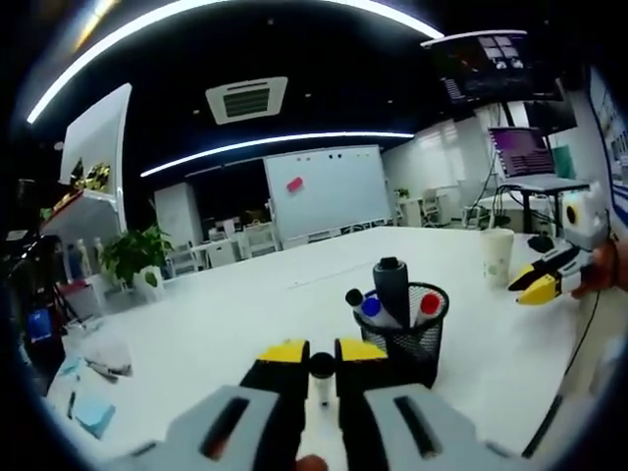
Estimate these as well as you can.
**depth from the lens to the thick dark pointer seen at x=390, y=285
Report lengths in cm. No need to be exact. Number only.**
13

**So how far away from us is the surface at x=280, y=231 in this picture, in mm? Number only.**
1376

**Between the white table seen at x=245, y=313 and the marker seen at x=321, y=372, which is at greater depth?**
white table

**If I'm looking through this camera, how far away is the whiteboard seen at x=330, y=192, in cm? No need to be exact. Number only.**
144

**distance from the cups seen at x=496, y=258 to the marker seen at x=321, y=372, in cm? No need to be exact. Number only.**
35

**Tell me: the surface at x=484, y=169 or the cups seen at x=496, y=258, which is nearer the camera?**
cups seen at x=496, y=258

